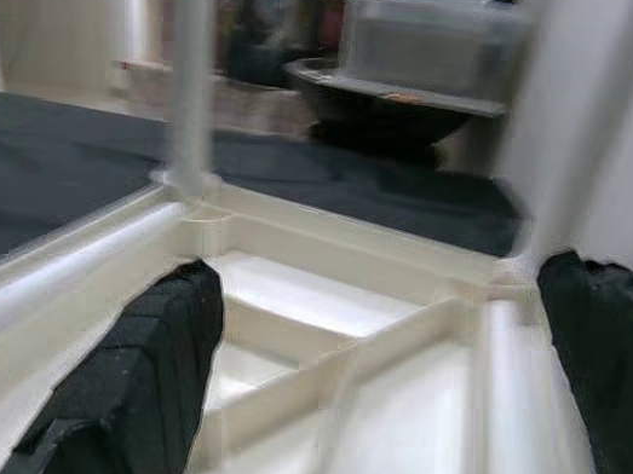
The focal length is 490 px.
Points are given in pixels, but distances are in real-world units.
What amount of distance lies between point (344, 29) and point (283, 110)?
318mm

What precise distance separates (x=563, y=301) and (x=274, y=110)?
3.449 feet

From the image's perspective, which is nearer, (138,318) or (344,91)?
(138,318)

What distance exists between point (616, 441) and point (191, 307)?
0.238 feet

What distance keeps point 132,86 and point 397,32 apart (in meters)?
0.636

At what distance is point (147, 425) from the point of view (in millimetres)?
68

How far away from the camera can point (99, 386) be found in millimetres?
63

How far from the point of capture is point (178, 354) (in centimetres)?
8.0

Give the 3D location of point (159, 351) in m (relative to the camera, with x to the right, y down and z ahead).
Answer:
(-0.023, 0.017, 0.073)

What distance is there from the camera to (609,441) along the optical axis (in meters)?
0.079

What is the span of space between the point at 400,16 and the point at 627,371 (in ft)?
2.663

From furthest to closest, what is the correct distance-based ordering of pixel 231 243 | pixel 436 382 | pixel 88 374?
pixel 231 243 → pixel 436 382 → pixel 88 374

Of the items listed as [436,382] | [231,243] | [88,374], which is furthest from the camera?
[231,243]

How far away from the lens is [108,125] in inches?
31.22

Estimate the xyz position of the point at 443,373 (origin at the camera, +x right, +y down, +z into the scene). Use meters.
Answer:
(0.074, 0.079, 0.286)

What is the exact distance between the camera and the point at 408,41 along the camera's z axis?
0.794 meters

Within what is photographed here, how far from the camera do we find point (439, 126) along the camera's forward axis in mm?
816

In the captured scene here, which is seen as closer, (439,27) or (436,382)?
(436,382)

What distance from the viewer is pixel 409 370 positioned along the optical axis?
289mm

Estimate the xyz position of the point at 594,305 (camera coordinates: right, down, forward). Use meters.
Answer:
(0.047, 0.012, 0.083)

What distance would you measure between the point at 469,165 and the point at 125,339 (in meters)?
0.864

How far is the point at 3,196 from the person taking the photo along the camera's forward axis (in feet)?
1.597

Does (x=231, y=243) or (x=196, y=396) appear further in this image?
(x=231, y=243)
